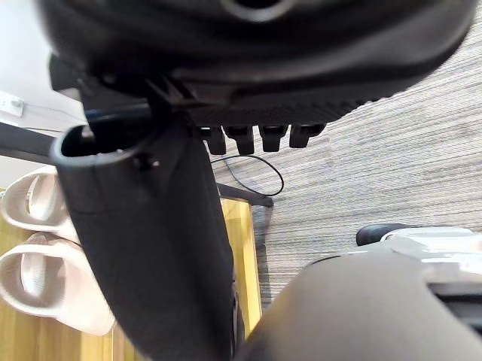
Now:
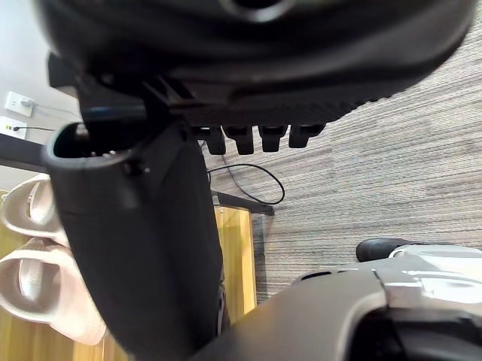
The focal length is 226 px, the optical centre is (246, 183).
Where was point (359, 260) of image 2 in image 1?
[359, 246]
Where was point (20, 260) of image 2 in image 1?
[22, 255]
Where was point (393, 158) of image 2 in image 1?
[389, 144]
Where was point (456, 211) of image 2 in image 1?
[453, 194]
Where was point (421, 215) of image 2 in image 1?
[418, 199]
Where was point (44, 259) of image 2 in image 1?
[46, 253]
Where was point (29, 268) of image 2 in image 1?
[32, 262]
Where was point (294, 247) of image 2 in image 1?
[295, 236]
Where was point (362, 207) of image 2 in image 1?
[361, 194]
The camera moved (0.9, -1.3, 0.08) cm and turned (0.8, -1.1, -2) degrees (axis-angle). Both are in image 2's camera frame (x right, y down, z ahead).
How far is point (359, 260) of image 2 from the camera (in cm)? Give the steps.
Match in image 1: (359, 246)
Lens distortion: small
Corrected for the turn = (359, 246) rotated by (-0.8, 1.1, 2) degrees = (363, 254)
Disparity in y = 254 − 260 = -6 px, too small to triangulate
Depth ≈ 51.3 cm
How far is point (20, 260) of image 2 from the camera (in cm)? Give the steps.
Match in image 1: (22, 255)
Lens distortion: small
Corrected for the turn = (22, 255) rotated by (-0.8, 1.1, 2) degrees = (27, 249)
Disparity in y = 249 − 260 = -11 px
Pixels from centre = 249 − 183 = 66 px
Depth = (focal length × move down − pixels from centre × move ahead) ÷ disparity = (226 × (-1.3) − 66 × 0.08) ÷ (-11) = (-293.8 − 5.28) ÷ (-11) = -299.08 ÷ (-11) = 27.2 cm
